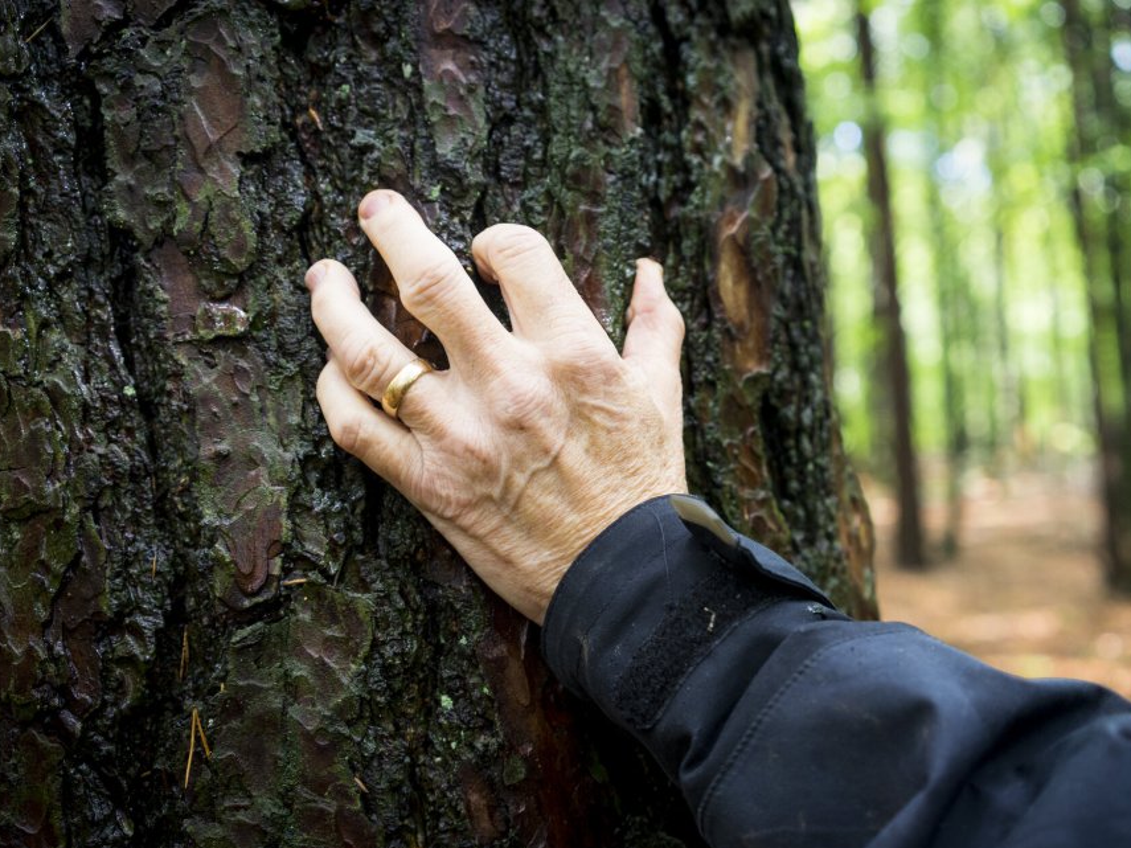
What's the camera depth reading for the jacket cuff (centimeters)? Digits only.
57.0

